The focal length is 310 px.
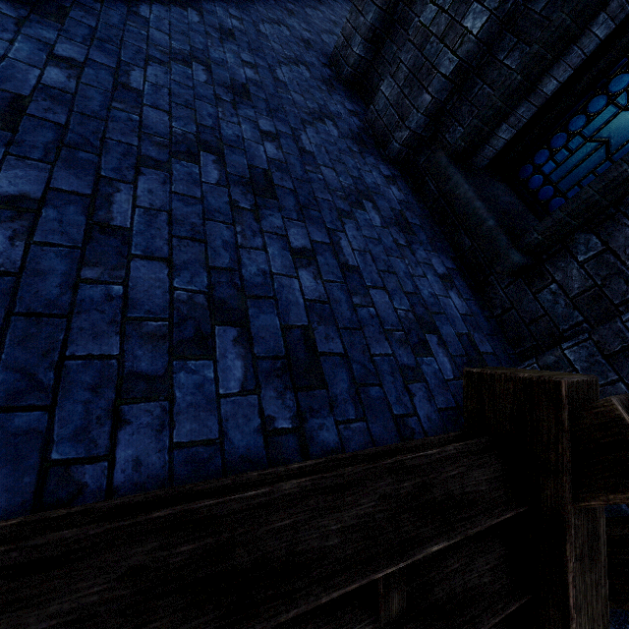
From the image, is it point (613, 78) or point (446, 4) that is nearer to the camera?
point (613, 78)

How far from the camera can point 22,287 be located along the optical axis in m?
1.26

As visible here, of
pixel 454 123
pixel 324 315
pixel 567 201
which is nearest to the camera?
pixel 324 315

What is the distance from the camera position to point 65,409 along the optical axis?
111cm

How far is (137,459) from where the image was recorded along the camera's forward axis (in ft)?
3.67

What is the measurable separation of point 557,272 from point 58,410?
323cm

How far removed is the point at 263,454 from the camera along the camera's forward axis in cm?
132

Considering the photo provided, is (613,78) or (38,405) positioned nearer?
(38,405)

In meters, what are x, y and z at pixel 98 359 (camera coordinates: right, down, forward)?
(-0.85, 0.18, 1.24)

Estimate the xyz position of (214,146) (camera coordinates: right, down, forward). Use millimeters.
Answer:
(-767, -1288, 2418)

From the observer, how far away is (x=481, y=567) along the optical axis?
56.3 inches

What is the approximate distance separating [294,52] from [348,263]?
14.2ft

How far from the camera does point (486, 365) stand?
243 centimetres

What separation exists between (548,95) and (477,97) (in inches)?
26.7

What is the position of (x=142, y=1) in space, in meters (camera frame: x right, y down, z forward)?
(-1.81, -3.28, 3.30)

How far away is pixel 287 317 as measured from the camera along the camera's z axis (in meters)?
1.80

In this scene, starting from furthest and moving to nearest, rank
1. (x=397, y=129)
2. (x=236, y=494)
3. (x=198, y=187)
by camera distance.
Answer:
(x=397, y=129) → (x=198, y=187) → (x=236, y=494)

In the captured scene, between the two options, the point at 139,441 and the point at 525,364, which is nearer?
the point at 139,441

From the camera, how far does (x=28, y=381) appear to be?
110cm

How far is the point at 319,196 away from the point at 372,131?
7.12ft

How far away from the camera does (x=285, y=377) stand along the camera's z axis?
1574 mm

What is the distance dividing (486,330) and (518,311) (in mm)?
328

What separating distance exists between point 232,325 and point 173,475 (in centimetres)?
71
